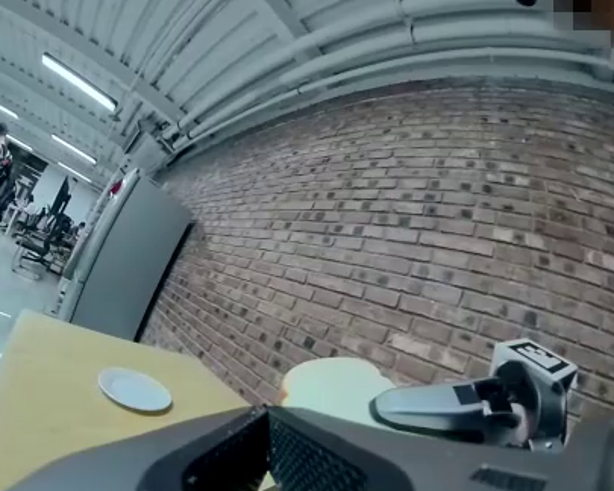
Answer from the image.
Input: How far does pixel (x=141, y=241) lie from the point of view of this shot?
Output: About 1.39 m
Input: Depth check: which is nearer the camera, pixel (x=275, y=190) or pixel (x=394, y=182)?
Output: Pixel (x=394, y=182)
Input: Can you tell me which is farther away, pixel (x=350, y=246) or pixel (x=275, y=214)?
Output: Pixel (x=275, y=214)
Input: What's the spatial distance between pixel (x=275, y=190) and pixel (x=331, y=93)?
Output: About 1.00 m
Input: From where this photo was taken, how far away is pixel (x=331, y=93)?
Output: About 1.70 m
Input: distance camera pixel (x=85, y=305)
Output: About 1.07 m
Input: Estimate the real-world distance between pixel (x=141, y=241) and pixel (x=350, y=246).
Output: About 1.43 m
